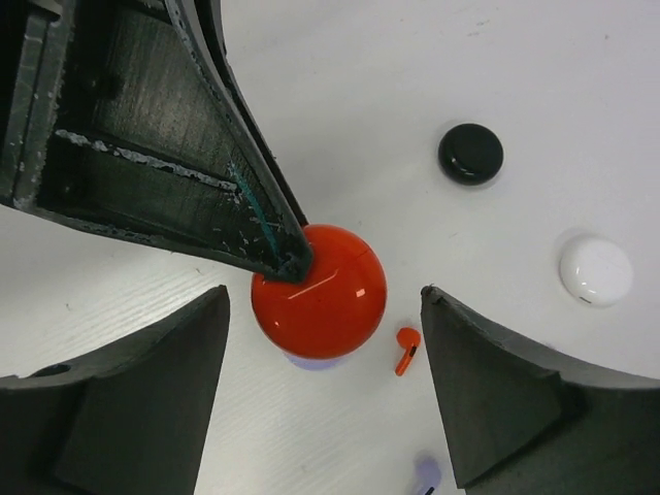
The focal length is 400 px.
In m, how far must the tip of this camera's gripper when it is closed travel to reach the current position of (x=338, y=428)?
0.154

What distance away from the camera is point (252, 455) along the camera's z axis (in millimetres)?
258

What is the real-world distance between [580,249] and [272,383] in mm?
237

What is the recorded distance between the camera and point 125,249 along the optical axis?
286 millimetres

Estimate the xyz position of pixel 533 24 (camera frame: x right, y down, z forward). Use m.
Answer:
(0.181, -0.200, 0.354)

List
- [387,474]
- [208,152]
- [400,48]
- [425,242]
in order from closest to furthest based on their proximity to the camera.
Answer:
[208,152]
[387,474]
[425,242]
[400,48]

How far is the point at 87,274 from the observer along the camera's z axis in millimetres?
280

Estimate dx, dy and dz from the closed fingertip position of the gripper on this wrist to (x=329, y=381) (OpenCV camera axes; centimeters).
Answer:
(0.2, 7.2, 12.2)

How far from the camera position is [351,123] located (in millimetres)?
320

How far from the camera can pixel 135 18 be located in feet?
0.336

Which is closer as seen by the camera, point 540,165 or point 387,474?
point 387,474

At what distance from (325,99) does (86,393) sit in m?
0.301

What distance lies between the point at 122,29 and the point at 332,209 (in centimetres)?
20.8

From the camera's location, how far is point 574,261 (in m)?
0.286

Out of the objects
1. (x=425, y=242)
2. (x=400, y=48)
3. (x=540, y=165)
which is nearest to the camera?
(x=425, y=242)

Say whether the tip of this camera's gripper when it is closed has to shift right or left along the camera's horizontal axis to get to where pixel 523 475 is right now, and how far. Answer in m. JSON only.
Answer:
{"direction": "right", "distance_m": 0.039}

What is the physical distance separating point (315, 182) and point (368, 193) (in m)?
0.042

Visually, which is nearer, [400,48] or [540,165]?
[540,165]

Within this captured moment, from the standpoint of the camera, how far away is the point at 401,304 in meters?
0.287

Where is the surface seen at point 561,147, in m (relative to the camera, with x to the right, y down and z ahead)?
(0.189, -0.082, 0.325)

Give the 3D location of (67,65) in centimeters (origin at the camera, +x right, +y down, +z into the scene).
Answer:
(-6.2, -4.4, 9.5)

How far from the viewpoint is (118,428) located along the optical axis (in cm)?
7.1

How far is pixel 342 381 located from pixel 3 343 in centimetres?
22.8

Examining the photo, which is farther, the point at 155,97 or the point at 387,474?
the point at 387,474

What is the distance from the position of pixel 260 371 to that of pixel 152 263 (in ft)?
0.355

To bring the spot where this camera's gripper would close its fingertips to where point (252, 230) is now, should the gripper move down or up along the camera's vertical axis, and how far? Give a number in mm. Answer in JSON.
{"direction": "up", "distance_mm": 22}

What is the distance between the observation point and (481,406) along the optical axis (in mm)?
93
